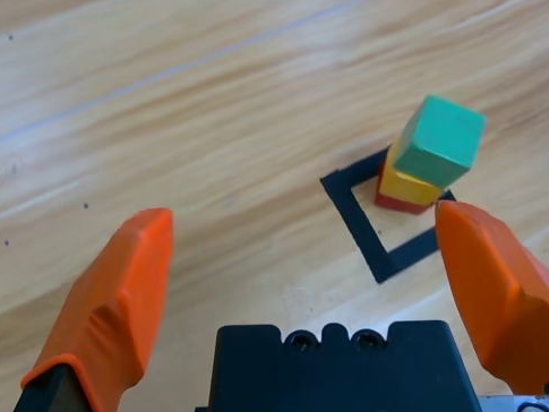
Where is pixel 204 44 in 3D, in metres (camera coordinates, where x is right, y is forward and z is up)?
(-0.067, 0.424, 0.155)

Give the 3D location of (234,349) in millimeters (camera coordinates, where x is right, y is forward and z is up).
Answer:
(-7, 79, -25)

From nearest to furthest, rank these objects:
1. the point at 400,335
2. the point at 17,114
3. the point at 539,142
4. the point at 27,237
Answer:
the point at 400,335 < the point at 27,237 < the point at 17,114 < the point at 539,142

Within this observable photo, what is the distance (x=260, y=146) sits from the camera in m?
0.40

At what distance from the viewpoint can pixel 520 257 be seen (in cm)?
10.3

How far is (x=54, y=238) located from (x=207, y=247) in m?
0.12

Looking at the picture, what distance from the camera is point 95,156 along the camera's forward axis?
38.5 centimetres

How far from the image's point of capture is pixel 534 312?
0.09m

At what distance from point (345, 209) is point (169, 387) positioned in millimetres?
200

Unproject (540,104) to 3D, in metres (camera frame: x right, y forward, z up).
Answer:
(0.261, 0.430, 0.100)

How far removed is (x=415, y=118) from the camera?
0.967ft

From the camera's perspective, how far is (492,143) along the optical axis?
414mm

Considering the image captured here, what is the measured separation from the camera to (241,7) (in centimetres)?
43.9

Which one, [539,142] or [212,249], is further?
[539,142]

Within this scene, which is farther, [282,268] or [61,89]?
[61,89]

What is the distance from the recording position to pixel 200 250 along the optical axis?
0.37 metres

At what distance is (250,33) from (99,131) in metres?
0.17

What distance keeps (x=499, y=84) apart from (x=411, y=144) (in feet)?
0.73

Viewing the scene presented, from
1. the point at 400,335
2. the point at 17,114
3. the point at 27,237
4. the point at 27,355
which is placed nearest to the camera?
the point at 400,335

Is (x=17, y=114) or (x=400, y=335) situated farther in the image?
(x=17, y=114)

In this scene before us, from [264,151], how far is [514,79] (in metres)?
0.26

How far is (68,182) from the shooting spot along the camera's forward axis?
37.7cm

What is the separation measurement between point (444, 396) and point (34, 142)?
403mm
